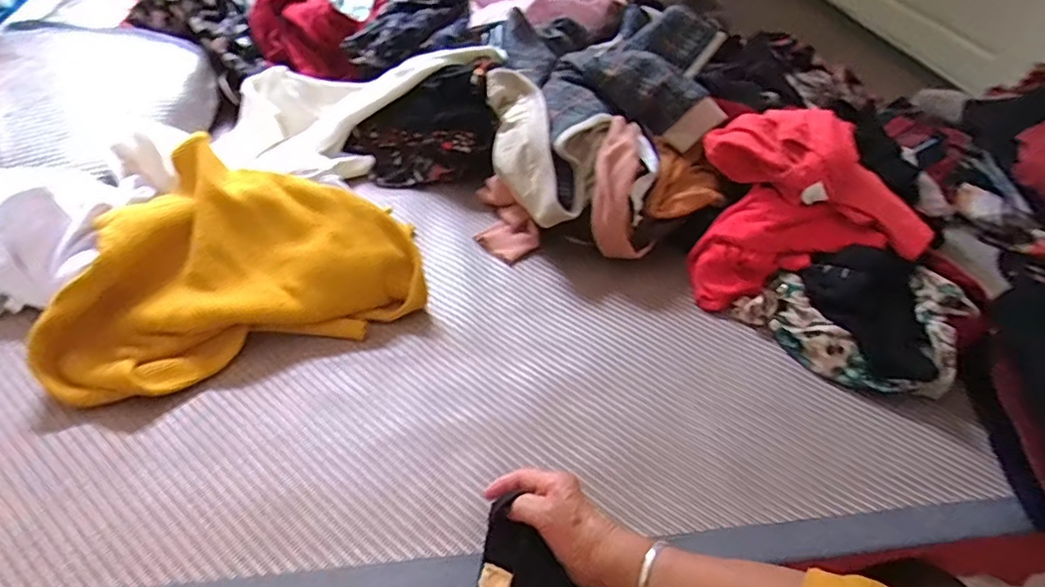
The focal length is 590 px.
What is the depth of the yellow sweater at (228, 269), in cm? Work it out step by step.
Endpoints: (27, 344), (414, 234)
True size ≈ 47.8 cm
Size in the image = sqrt((414 - 27)^2 + (344 - 234)^2) = 402 px
Distance from the camera = focal length * true size / size in the image = 590 * 47.8 / 402 = 70.2 cm
